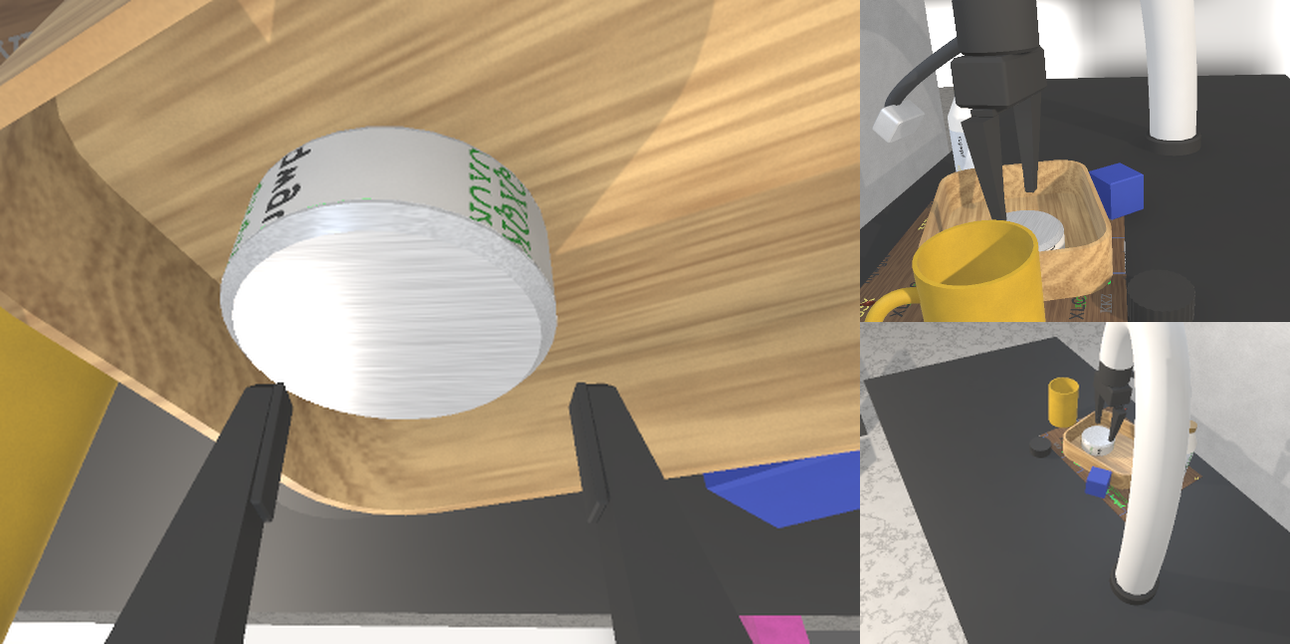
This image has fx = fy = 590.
Distance from camera: which is greater, the surface at (66,431) or the tray near (586,108)? The surface at (66,431)
Distance from camera: which is greater, the surface at (214,428) or the surface at (814,154)? The surface at (214,428)
Distance from camera: which is greater, the surface at (770,207) or the surface at (351,157)? The surface at (770,207)
How far from the camera would you say the can near (392,276) is? 13.0 centimetres
Can you tell how far the surface at (632,165) is from the camera? 14.7 centimetres
If you measured straight from the surface at (66,431) to the can near (392,276) with a ruler, what would you get? 12.1 centimetres
